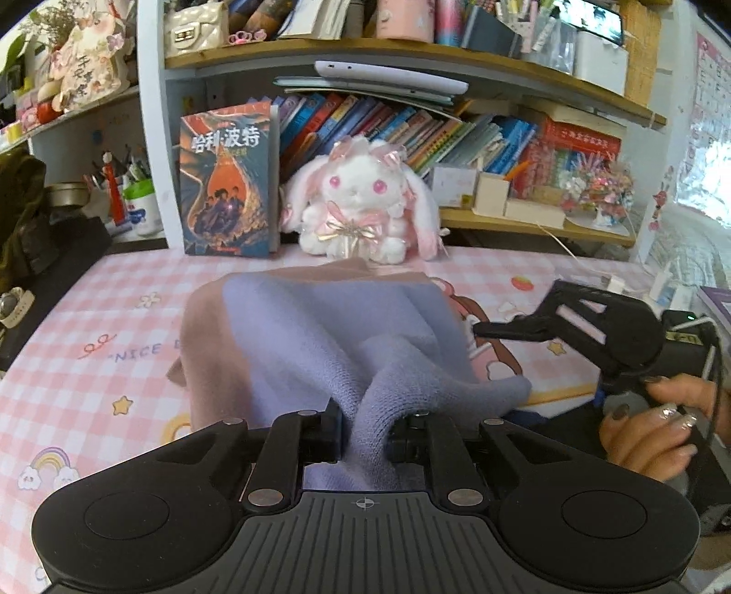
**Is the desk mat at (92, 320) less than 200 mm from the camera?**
No

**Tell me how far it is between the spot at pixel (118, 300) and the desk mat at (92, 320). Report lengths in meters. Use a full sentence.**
The distance of the spot at pixel (118, 300) from the desk mat at (92, 320) is about 0.052 m.

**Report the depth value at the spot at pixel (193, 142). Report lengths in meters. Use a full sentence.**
From the viewpoint of this photo, the spot at pixel (193, 142) is 0.425 m away.

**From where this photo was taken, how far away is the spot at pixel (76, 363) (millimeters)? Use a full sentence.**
The estimated depth of the spot at pixel (76, 363) from the camera is 305 mm.

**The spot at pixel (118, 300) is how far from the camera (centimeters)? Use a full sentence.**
The camera sees the spot at pixel (118, 300) at a depth of 40.6 cm.

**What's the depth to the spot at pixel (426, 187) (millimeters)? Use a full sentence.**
Along the camera's viewing axis, the spot at pixel (426, 187) is 451 mm out.

